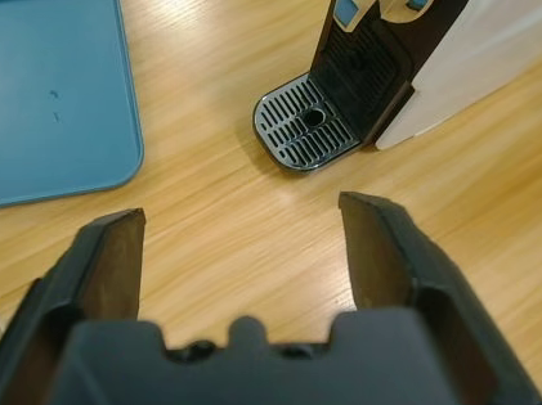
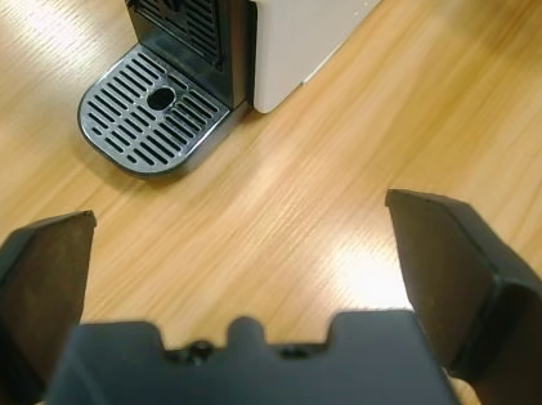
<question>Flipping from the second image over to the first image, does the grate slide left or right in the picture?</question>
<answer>right</answer>
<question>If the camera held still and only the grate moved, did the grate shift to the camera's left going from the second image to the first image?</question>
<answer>no</answer>
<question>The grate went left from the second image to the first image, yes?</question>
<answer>no</answer>
